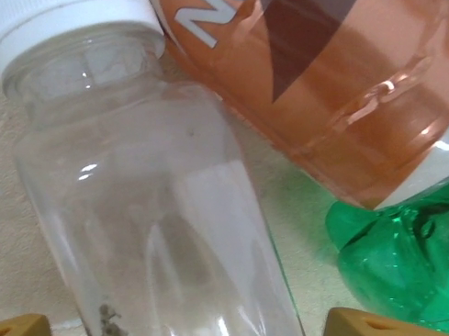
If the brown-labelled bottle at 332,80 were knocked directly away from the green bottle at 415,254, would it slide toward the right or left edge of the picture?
left
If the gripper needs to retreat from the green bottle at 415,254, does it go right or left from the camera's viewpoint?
left
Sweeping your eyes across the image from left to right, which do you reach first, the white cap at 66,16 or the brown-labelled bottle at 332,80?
the white cap
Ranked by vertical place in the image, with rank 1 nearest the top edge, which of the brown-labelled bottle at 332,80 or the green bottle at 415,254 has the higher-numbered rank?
the green bottle
